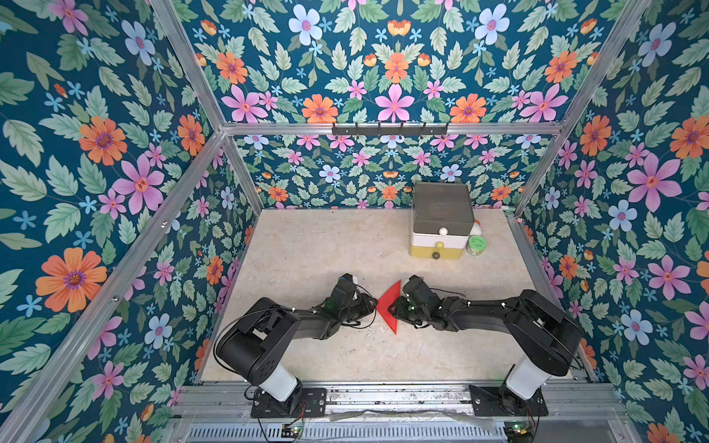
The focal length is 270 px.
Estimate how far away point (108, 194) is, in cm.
57.8
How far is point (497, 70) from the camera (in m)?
0.820
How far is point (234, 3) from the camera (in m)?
0.694
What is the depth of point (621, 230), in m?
0.758
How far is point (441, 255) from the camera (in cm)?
103.1
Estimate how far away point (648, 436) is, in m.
0.684
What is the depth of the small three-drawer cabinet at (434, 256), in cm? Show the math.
Real span: about 20.6 cm
Endpoints: (408, 254), (461, 259)
Span in the image = sqrt((461 - 408)^2 + (259 - 254)^2) = 53 px
Depth = focal length * real span / span in the image = 270 * 20.6 / 53 = 104.9 cm
